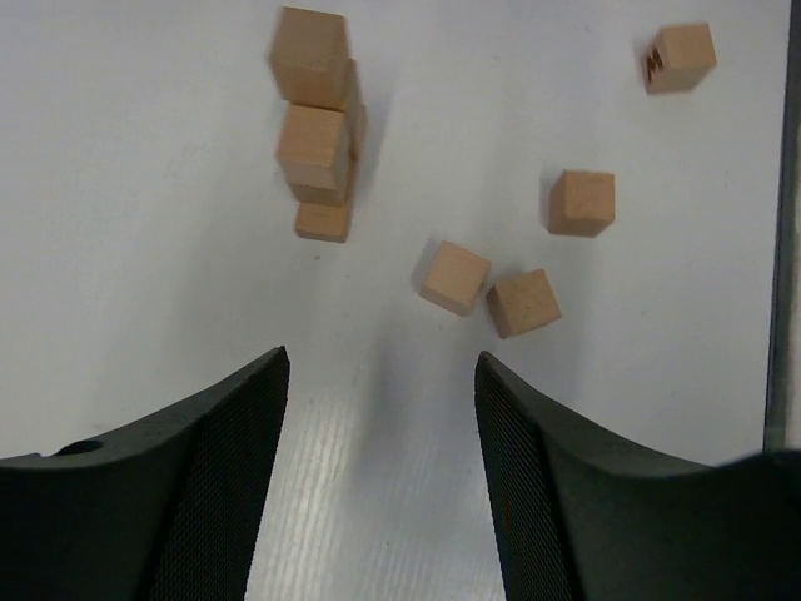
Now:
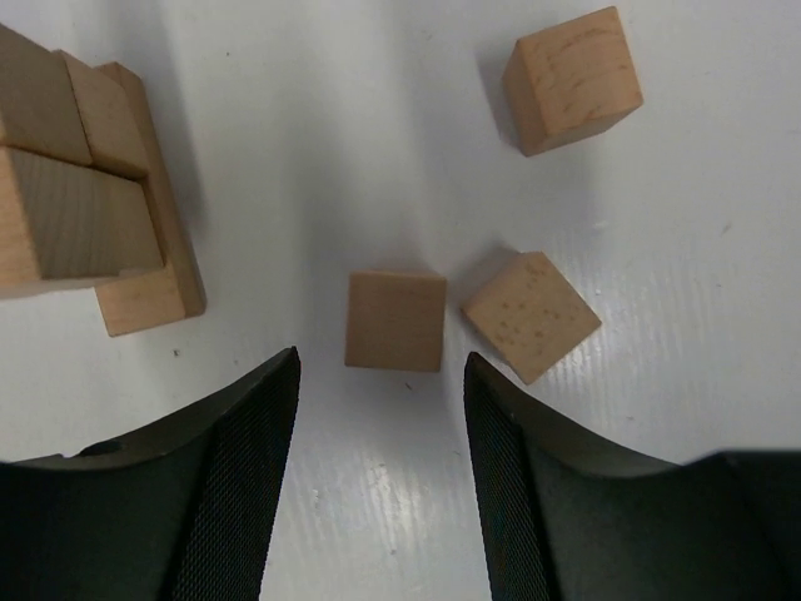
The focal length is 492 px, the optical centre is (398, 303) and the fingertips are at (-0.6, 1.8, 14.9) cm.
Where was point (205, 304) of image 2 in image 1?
[346, 238]
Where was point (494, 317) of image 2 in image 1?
[508, 290]
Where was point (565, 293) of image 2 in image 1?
[547, 294]
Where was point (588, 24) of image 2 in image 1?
[600, 176]
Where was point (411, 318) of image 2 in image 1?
[465, 273]
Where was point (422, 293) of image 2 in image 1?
[475, 263]
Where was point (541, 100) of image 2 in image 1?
[566, 200]
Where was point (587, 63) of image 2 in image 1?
[594, 192]
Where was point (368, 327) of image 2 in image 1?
[441, 269]
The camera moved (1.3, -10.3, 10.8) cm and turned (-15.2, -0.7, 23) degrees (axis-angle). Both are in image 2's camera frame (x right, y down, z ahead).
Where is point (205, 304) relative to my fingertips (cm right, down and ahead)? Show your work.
Match in image 1: (346, 238)
Lens distortion: small
Corrected for the turn = (346, 238) rotated by (15.2, 0.7, -23) degrees = (299, 128)
Disparity in y = 128 - 304 = -176 px
Pixels from centre = 128 - 303 = -175 px
Depth = (focal length * move down - pixels from centre * move ahead) / disparity = (492 * (-10.3) - (-175) * 10.8) / (-176) = (-5067.6 - (-1890)) / (-176) = -3177.6 / (-176) = 18.1 cm
Right of the camera = (x - centre x) * depth / focal length = (205 - 398) * 18.1 / 492 = -7.1 cm
Down from the camera = (y - centre y) * depth / focal length = (304 - 303) * 18.1 / 492 = 0.0 cm
Offset = (right, down, depth) - fingertips = (-7.1, 0.0, 18.1) - (-0.6, 1.8, 14.9) = (-6.5, -1.8, 3.2) cm
Is that point where the fingertips would close? no
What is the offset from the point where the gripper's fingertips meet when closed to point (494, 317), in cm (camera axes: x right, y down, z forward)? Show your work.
Match in image 1: (508, 290)
Lens distortion: small
Corrected for the turn = (508, 290) rotated by (15.2, 0.7, -23) degrees = (479, 112)
Disparity in y = 112 - 317 = -205 px
Pixels from centre = 112 - 303 = -191 px
Depth = (focal length * move down - pixels from centre * move ahead) / disparity = (492 * (-10.3) - (-191) * 10.8) / (-205) = (-5067.6 - (-2062.8)) / (-205) = -3004.8 / (-205) = 14.7 cm
Right of the camera = (x - centre x) * depth / focal length = (494 - 398) * 14.7 / 492 = 2.9 cm
Down from the camera = (y - centre y) * depth / focal length = (317 - 303) * 14.7 / 492 = 0.4 cm
Offset = (right, down, depth) - fingertips = (2.9, 0.4, 14.7) - (-0.6, 1.8, 14.9) = (3.5, -1.4, -0.2) cm
Is that point where the fingertips would close? maybe
